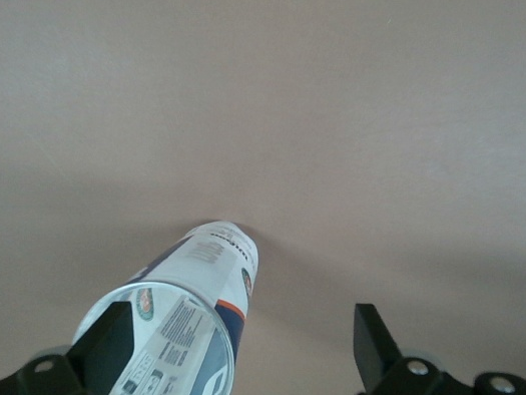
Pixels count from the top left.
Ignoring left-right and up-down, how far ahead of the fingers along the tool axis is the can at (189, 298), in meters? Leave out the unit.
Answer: 0.022
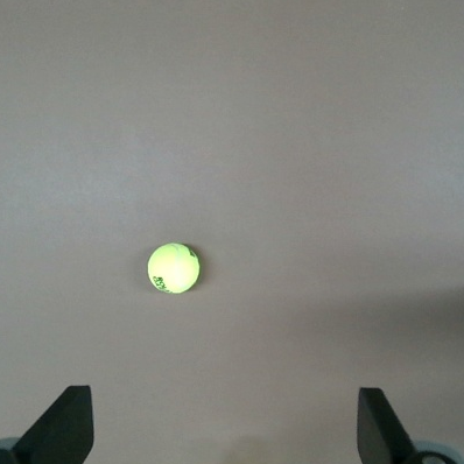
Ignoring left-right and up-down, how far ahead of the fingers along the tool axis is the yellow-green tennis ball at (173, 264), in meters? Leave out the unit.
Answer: 0.428
